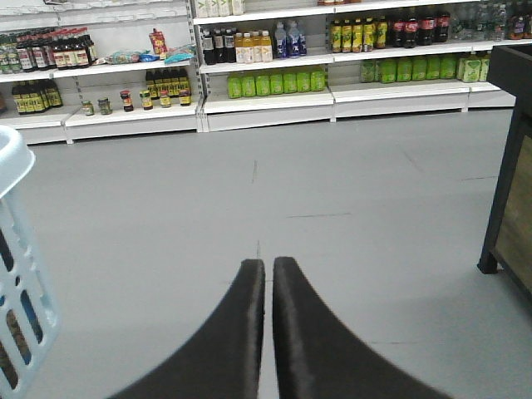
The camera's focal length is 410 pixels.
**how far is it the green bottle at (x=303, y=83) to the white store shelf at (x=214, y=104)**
about 656 millimetres

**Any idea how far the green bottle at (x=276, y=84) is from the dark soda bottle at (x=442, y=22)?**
about 1175 millimetres

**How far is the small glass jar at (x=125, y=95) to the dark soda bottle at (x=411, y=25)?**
about 1973 millimetres

